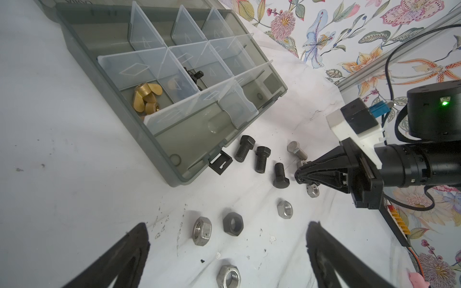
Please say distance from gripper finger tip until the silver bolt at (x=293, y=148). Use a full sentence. The silver bolt at (x=293, y=148) sits 28.4 centimeters from the gripper's fingertips.
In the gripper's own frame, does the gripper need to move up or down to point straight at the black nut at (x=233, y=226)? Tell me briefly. The gripper should go down.
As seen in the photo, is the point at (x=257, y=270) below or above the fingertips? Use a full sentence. In the photo, the point at (x=257, y=270) is below the fingertips.
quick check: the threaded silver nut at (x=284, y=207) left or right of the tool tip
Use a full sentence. To bring the tool in line with the threaded silver nut at (x=284, y=207), nudge it right.
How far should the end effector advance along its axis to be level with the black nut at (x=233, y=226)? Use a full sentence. In the gripper's forward direction, the gap from the tips to the black nut at (x=233, y=226) measures 7.5 centimeters.
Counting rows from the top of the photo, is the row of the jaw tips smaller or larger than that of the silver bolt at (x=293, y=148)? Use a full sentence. The row number is larger for the jaw tips.
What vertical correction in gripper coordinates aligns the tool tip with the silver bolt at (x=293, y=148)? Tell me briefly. The gripper should go 8.0 centimeters down.
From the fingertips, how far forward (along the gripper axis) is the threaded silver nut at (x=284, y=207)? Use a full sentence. Depth-wise, along the approach, the threaded silver nut at (x=284, y=207) lies in front of the fingers by 12.9 centimeters.
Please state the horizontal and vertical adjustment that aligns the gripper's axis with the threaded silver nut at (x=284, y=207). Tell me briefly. Shift 9.4 centimeters right and 12.5 centimeters down.
